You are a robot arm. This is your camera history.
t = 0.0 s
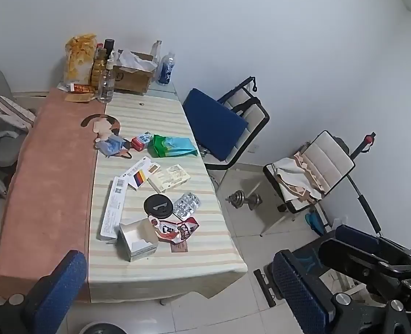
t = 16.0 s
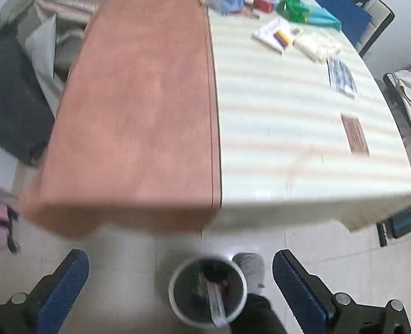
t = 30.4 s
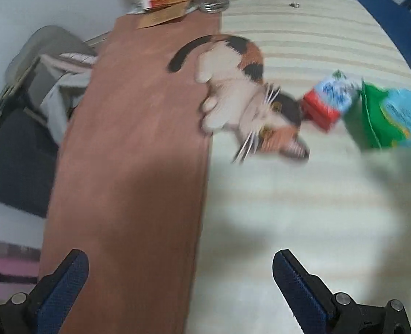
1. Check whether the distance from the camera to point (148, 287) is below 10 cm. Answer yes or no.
no
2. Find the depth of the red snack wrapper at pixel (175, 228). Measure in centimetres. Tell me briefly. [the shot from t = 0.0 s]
The red snack wrapper at pixel (175, 228) sits about 64.4 cm away.
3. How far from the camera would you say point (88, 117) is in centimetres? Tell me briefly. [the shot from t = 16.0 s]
Around 29.9 cm.
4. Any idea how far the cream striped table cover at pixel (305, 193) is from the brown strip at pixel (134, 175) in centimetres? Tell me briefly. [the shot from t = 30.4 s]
22.3 cm
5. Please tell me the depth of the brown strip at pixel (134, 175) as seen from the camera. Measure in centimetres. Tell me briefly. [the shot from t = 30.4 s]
It's 30.0 cm away.
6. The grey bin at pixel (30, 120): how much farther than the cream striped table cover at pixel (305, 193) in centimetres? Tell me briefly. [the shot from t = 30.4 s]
Approximately 48.1 cm.
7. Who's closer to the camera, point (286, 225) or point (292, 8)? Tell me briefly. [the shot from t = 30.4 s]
Point (286, 225), by the look of it.
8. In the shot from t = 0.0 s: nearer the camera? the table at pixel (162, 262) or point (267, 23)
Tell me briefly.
The table at pixel (162, 262) is in front.
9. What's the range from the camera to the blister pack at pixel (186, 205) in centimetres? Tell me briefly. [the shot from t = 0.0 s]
The camera is 72.6 cm from the blister pack at pixel (186, 205).
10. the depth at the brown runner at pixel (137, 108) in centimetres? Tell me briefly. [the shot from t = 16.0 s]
Depth: 30.9 cm.
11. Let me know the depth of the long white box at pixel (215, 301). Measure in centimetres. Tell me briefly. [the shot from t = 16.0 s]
The depth is 63.7 cm.
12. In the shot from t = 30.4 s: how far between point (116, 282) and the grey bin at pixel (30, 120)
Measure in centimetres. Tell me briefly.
I get 86.1 cm.
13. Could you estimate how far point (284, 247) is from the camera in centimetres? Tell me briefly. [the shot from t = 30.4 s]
Looks like 22.0 cm.
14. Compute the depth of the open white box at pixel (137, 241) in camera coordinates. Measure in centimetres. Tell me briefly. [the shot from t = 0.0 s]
Around 53.1 cm.
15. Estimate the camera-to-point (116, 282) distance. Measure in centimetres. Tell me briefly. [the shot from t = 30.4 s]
Estimated at 23.6 cm.
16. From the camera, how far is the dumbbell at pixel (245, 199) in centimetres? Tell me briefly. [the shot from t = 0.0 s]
Close to 193.6 cm.
